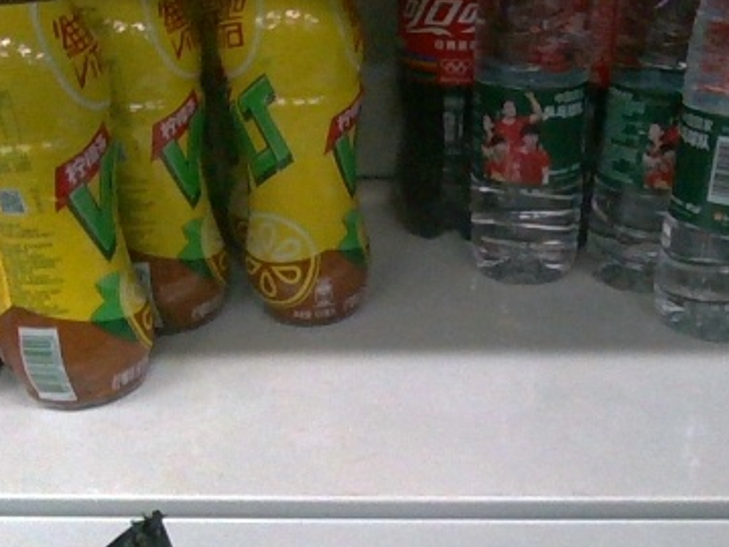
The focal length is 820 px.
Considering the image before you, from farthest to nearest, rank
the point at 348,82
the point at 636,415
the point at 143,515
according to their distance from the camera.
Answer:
1. the point at 348,82
2. the point at 636,415
3. the point at 143,515

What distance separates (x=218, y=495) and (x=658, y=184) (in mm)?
281

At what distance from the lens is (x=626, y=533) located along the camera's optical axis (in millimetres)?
302

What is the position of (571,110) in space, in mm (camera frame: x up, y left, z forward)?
(86, -111, 442)

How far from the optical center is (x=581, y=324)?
0.436 meters

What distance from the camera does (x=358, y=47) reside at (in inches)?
15.64

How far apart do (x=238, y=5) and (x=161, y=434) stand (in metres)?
0.191

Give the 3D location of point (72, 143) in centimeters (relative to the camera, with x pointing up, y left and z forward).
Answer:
(4.9, 11.2, 33.1)

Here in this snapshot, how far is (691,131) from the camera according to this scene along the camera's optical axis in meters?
0.387

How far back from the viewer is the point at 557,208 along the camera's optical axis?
46.2 cm

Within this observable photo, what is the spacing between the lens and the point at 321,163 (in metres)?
0.404

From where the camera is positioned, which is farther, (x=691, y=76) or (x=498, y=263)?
(x=498, y=263)

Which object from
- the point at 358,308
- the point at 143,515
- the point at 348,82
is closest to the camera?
the point at 143,515

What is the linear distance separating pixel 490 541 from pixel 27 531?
18.0 centimetres

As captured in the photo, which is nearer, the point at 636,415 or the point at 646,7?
the point at 636,415

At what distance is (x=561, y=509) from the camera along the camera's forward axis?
30.9 cm

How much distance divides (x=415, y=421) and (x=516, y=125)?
17.7 centimetres

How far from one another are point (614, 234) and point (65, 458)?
0.309m

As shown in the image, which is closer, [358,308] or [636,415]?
[636,415]

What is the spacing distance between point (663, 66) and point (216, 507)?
0.996 feet

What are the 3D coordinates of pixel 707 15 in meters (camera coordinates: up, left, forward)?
(0.115, -0.154, 0.368)

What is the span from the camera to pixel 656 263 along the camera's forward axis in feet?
1.483

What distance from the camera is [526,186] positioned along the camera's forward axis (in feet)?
1.493
